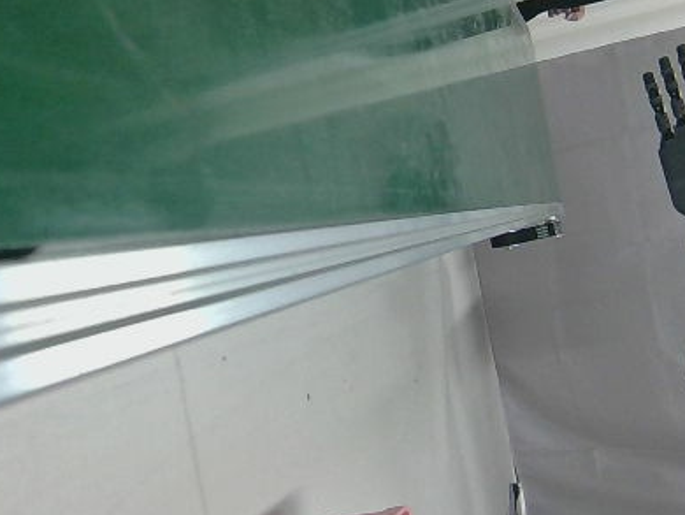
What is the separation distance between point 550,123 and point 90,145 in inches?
59.56

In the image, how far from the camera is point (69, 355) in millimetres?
118

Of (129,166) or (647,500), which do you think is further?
(647,500)

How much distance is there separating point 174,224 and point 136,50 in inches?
1.29

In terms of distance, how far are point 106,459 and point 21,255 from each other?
0.353 m

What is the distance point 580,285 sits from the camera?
1.565 m

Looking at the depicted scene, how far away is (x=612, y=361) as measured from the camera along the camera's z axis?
1556 mm

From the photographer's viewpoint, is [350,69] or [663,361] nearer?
[350,69]

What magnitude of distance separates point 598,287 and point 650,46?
44.6 cm

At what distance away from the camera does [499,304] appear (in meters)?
1.620

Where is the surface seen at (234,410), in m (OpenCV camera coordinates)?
(-0.078, 0.111, 0.584)

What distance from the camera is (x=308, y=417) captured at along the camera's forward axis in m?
0.711

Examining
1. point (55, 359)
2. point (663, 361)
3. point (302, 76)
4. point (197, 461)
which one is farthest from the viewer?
point (663, 361)

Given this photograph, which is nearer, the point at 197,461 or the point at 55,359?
the point at 55,359

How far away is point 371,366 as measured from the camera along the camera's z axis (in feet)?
2.937

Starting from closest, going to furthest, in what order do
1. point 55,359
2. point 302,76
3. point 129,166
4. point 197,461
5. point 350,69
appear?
point 55,359, point 129,166, point 302,76, point 350,69, point 197,461

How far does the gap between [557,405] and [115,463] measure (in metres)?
1.285

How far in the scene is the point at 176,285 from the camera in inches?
5.87

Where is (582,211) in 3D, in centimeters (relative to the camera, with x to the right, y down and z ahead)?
(44.7, -8.6, 155.3)

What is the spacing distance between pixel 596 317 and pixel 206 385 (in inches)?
45.54

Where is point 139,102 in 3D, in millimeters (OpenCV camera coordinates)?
(-37, -28, 144)

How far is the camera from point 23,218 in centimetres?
11.2

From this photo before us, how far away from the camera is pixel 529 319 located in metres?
1.602
